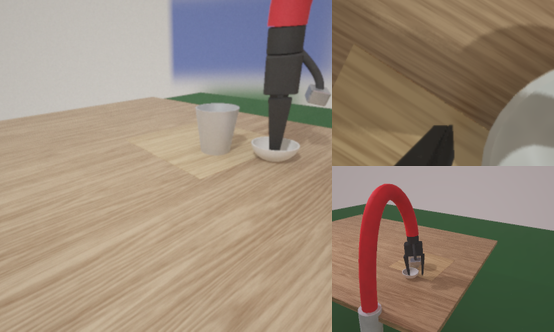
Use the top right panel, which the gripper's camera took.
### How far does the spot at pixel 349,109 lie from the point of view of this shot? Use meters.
0.139 meters.

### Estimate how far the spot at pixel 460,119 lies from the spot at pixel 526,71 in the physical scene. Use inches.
1.6 inches.

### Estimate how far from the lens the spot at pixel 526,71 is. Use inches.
4.1 inches.

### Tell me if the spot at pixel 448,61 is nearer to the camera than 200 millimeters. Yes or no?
Yes.

